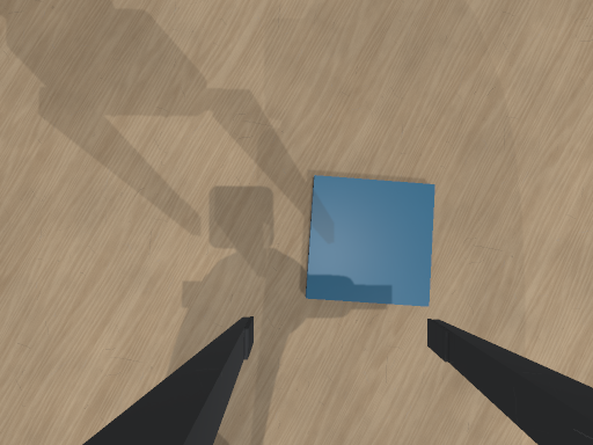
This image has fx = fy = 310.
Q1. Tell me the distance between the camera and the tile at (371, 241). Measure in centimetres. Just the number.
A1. 22.4

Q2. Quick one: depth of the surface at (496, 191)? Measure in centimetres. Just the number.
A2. 23.6

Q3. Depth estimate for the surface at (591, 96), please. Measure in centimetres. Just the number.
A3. 24.2

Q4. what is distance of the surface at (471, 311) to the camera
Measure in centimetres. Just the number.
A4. 23.1

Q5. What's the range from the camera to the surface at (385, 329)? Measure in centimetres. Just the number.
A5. 22.9

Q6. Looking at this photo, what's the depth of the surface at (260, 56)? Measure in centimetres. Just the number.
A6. 23.6

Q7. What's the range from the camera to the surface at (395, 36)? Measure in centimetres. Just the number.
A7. 24.0

